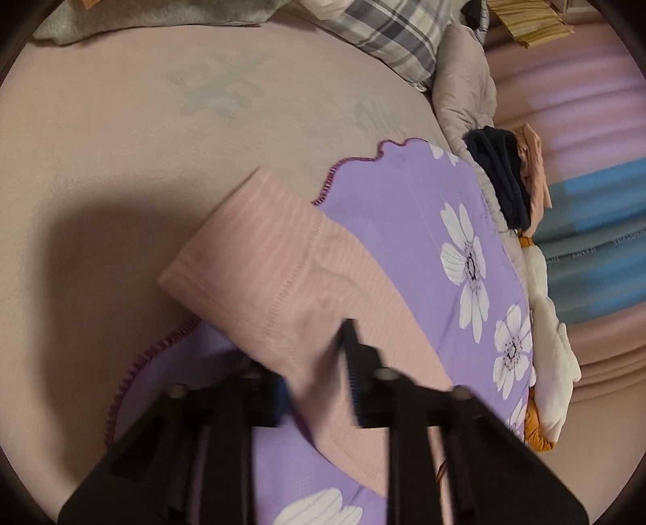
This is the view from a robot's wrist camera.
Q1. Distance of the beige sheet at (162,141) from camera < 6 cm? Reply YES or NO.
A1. NO.

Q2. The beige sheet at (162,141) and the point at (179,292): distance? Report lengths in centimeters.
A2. 7.4

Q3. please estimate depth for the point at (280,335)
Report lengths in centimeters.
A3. 10.9

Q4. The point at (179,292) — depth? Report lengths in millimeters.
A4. 88

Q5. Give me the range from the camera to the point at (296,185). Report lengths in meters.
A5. 0.145

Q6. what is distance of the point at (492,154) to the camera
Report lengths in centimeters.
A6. 43.2

